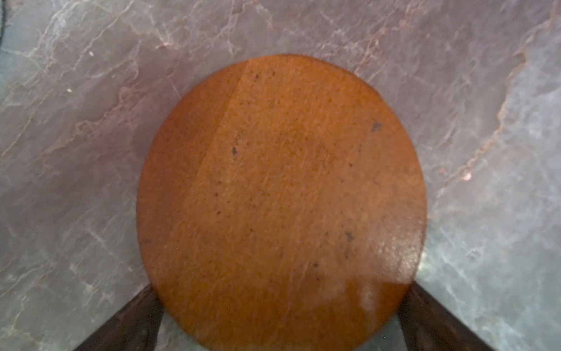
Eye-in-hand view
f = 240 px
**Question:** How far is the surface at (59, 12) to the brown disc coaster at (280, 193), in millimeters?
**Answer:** About 129 millimeters.

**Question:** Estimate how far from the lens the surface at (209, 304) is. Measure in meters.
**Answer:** About 0.087 meters.

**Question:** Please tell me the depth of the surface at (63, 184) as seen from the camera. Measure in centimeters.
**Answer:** About 10.3 centimeters.

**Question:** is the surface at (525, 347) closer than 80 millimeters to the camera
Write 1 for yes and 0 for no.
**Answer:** 0

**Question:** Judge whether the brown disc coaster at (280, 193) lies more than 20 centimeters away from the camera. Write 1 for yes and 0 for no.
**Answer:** 0

